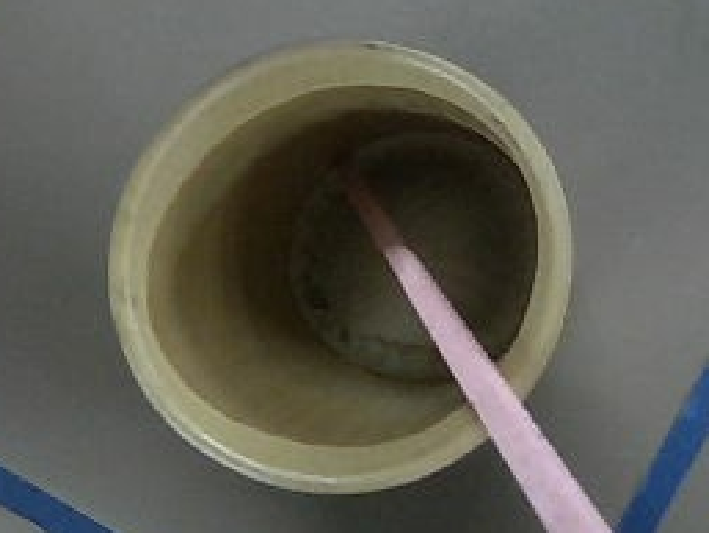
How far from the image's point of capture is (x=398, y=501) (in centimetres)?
35.6

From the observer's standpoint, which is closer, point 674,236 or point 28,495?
point 674,236

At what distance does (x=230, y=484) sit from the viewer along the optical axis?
36.5 cm

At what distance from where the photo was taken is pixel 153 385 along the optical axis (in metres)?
0.23

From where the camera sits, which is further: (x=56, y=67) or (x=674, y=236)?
(x=56, y=67)

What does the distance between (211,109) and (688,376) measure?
0.17m

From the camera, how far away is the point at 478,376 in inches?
8.71

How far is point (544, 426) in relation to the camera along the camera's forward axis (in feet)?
1.15

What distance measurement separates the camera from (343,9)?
356 mm

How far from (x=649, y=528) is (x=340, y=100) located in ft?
0.52

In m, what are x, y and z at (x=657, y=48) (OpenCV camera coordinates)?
(0.083, -0.059, 0.341)

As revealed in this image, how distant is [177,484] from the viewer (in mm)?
367

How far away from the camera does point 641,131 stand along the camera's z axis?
0.34m

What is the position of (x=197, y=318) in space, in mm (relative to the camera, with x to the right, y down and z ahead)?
(-32, 11, 264)

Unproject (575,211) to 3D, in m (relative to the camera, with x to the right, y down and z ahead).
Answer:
(0.060, -0.015, 0.346)

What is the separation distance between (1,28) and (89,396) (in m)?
0.11

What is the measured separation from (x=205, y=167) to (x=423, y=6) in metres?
0.13

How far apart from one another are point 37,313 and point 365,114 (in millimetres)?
132

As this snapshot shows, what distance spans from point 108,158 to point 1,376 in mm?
70

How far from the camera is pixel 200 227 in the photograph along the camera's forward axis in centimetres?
26.6
